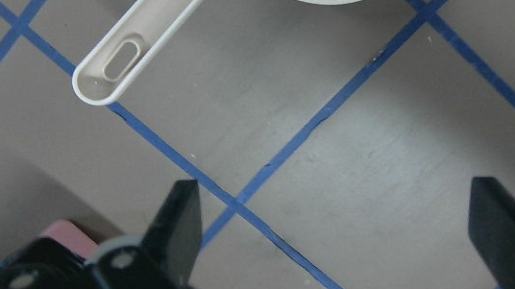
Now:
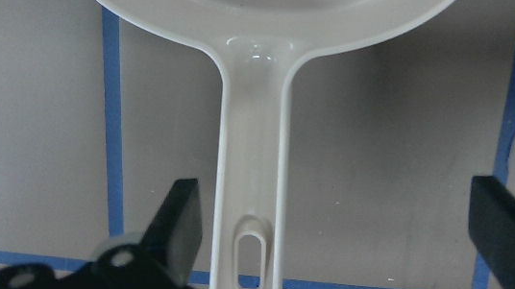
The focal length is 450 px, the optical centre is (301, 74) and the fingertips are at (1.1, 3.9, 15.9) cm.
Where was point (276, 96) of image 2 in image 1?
out of view
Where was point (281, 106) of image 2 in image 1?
out of view
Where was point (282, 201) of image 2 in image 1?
[167, 40]
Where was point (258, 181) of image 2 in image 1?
[162, 19]
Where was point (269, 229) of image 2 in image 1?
[145, 49]
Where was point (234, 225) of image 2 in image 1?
[128, 33]
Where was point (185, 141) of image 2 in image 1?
out of view
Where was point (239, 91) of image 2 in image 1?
out of view
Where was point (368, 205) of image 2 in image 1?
[212, 100]
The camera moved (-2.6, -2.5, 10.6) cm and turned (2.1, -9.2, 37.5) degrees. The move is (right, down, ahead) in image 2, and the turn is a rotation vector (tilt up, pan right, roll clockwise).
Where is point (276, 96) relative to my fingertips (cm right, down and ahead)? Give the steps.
Match in image 1: out of view, so can't triangulate
Depth ≈ 20.5 cm
Right of the camera = (x − centre x) × depth / focal length = (276 − 301) × 20.5 / 450 = -1.1 cm
Down from the camera = (y − centre y) × depth / focal length = (96 − 74) × 20.5 / 450 = 1.0 cm
From the fingertips = (right, down, depth) − fingertips = (-1.1, 1.0, 20.5) − (1.1, 3.9, 15.9) = (-2.2, -2.9, 4.6) cm
If I closed now, would that point be between the fingertips? no
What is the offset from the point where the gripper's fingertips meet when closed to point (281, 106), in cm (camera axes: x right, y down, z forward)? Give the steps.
Match in image 1: out of view, so can't triangulate
Depth ≈ 20.5 cm
Right of the camera = (x − centre x) × depth / focal length = (281 − 301) × 20.5 / 450 = -0.9 cm
Down from the camera = (y − centre y) × depth / focal length = (106 − 74) × 20.5 / 450 = 1.5 cm
From the fingertips = (right, down, depth) − fingertips = (-0.9, 1.5, 20.5) − (1.1, 3.9, 15.9) = (-2.0, -2.4, 4.6) cm
If I closed now, would that point be between the fingertips? no
